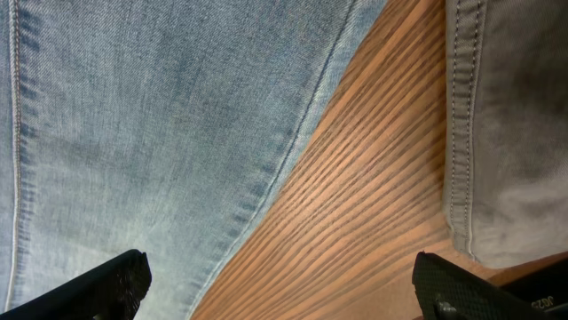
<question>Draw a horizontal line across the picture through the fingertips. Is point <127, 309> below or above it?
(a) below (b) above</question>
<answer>a</answer>
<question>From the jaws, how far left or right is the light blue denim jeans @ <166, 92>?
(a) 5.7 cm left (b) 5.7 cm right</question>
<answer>a</answer>
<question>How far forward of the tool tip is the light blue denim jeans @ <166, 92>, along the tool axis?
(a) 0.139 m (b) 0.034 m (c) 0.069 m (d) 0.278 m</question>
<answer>c</answer>
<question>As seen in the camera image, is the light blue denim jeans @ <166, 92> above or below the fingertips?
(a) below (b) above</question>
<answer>b</answer>
